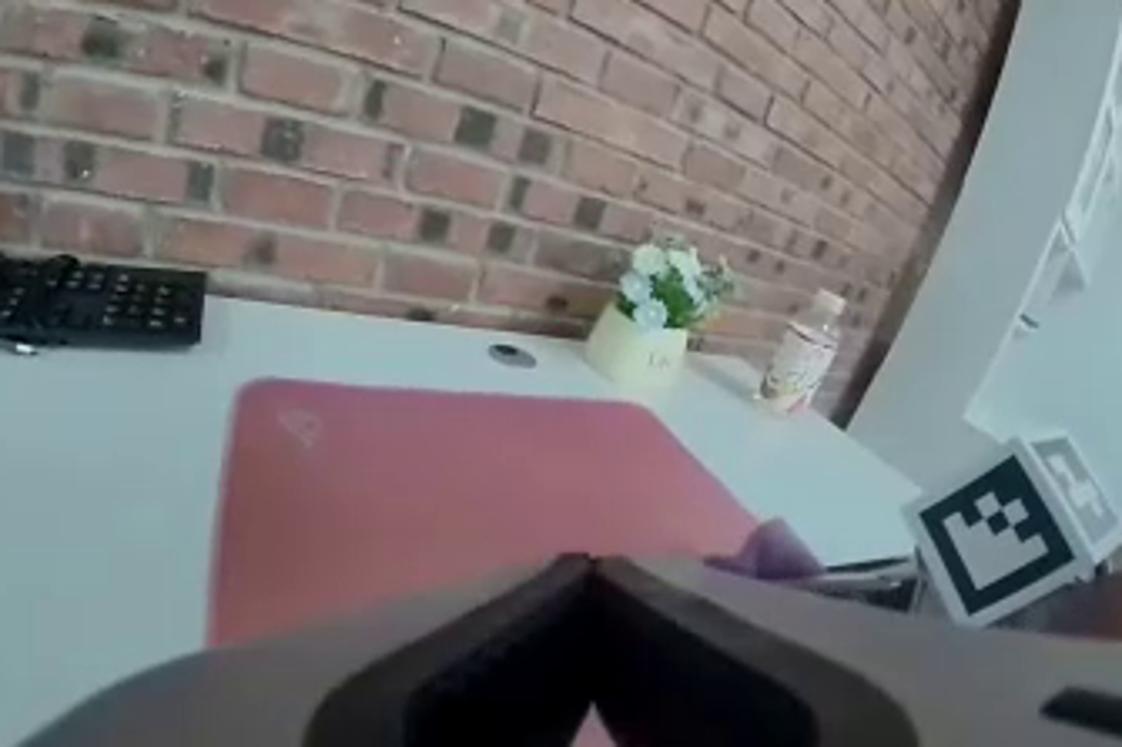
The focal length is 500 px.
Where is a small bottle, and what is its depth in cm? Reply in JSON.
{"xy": [808, 346], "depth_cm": 63.3}
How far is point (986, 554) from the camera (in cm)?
16.9
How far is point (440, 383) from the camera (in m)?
0.46
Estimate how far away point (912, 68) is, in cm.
88.4
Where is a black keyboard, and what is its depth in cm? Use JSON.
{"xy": [162, 303], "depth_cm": 35.3}
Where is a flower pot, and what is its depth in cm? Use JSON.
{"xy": [638, 356], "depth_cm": 60.2}
